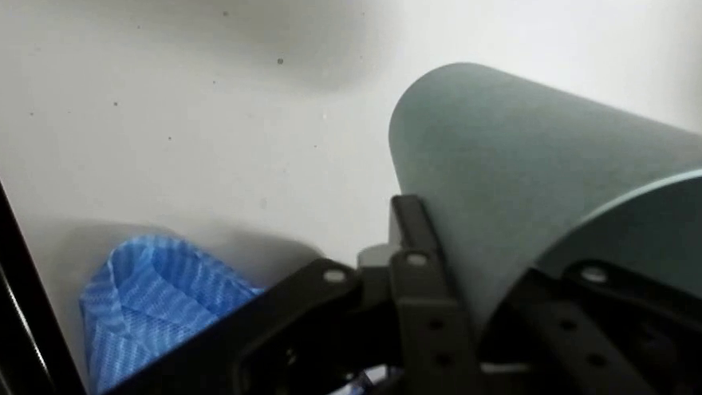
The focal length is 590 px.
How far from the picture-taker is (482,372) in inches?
3.51

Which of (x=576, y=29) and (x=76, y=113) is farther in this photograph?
(x=576, y=29)

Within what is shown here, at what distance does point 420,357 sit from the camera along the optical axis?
3.59 inches

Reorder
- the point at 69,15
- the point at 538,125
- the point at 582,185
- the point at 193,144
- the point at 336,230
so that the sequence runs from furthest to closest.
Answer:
1. the point at 336,230
2. the point at 193,144
3. the point at 69,15
4. the point at 538,125
5. the point at 582,185

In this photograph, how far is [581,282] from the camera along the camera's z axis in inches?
4.75

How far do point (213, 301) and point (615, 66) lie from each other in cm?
23.2

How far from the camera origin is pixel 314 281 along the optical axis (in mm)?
118

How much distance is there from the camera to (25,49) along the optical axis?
0.782ft

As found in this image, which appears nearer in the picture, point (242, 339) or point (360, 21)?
point (242, 339)

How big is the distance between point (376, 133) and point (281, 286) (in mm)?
178

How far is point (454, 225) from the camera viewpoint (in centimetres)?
13.9

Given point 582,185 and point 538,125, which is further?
point 538,125

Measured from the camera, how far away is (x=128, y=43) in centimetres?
24.6

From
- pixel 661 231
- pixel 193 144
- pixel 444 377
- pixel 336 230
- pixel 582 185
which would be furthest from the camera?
pixel 336 230

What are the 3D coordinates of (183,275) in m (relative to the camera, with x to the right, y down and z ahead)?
(-0.081, 0.038, 0.282)

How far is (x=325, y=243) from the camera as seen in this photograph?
0.306 meters

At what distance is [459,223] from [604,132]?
37 millimetres

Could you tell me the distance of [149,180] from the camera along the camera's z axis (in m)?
0.273

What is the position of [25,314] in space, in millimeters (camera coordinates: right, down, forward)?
(-163, 58, 288)

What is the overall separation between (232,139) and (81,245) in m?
0.091

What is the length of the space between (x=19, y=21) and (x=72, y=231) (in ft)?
0.324

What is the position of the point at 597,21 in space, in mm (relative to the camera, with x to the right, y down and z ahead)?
(119, -85, 286)

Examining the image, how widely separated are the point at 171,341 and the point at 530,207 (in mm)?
220
